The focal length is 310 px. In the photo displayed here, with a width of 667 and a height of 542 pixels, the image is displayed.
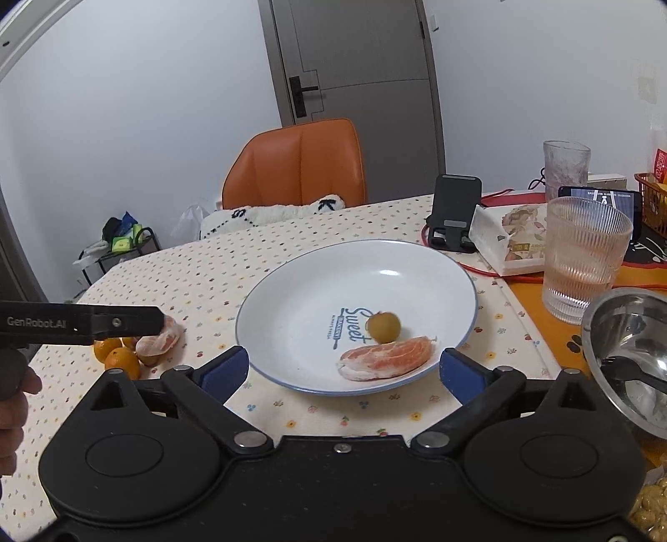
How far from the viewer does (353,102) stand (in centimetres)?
149.3

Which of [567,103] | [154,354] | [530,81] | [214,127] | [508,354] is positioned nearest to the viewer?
[508,354]

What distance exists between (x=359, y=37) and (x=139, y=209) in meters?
1.688

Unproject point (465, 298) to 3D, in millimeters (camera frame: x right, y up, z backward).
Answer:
(99, -19, -239)

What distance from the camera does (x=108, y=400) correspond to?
65 mm

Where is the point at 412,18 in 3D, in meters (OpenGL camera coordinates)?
(0.378, 1.409, -1.239)

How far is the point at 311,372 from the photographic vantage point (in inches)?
9.31

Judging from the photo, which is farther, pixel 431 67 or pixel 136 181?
pixel 136 181

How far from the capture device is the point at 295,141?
2.733 ft

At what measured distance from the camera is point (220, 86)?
1388mm

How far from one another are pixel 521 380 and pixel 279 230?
49.2 centimetres

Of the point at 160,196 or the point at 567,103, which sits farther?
the point at 160,196

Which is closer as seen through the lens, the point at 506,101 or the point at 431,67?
the point at 506,101

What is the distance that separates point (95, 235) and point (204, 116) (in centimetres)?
120.6

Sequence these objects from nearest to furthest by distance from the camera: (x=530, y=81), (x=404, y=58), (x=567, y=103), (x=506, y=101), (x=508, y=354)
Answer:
(x=508, y=354) < (x=567, y=103) < (x=530, y=81) < (x=506, y=101) < (x=404, y=58)

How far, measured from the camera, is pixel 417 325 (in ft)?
0.859

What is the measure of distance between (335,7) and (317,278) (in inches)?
65.68

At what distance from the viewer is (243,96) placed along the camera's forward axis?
4.702 ft

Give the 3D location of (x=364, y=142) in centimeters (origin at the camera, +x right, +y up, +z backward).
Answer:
(11.7, 73.5, -161.6)

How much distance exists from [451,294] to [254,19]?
5.846 ft

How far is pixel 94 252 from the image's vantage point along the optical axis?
157.6 centimetres

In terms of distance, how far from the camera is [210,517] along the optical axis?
34 mm

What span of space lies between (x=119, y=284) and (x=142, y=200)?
5.078 ft
